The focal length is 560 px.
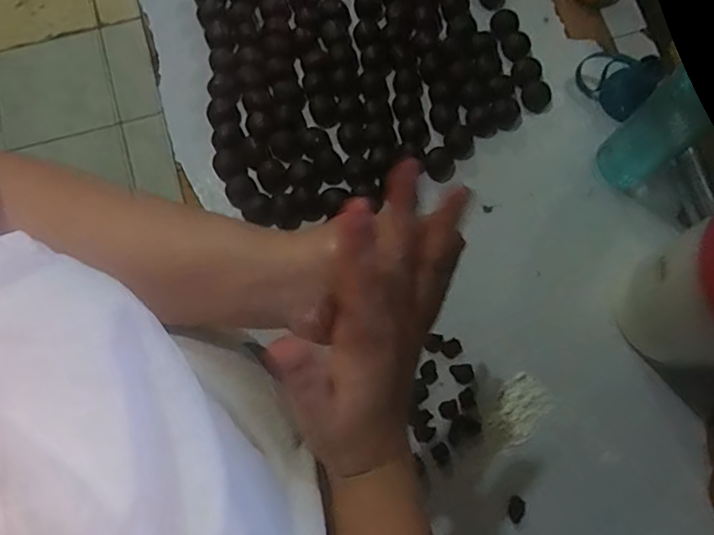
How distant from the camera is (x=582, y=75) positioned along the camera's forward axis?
740 mm

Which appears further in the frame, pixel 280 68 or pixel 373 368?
pixel 280 68

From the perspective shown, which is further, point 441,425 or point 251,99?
point 251,99

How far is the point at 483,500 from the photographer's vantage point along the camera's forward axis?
61.8 centimetres

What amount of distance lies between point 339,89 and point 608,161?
0.351m

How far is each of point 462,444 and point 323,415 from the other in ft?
1.252

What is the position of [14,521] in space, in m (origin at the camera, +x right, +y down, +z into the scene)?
(-0.093, 0.069, 0.153)

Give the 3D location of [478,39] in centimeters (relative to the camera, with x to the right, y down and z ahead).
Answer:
(16.1, -30.2, 74.4)

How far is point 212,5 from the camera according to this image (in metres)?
0.762

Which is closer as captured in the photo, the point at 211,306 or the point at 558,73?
the point at 211,306

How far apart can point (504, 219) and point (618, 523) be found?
14.69 inches

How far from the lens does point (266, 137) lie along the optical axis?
2.360 ft

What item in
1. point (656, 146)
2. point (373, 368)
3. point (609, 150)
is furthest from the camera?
point (609, 150)

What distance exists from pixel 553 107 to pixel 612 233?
17.9 cm

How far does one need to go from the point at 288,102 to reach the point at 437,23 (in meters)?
0.228

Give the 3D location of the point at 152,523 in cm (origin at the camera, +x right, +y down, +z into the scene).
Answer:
(-7.0, 8.8, 19.2)

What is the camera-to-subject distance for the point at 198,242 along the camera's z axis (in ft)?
1.122

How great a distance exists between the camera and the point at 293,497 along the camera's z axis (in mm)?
304

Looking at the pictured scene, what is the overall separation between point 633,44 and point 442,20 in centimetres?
26.1

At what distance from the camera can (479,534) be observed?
611 mm

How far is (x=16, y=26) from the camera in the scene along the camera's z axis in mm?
1679

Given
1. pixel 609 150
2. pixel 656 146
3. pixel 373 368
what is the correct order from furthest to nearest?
pixel 609 150 → pixel 656 146 → pixel 373 368

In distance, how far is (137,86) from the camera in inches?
61.13
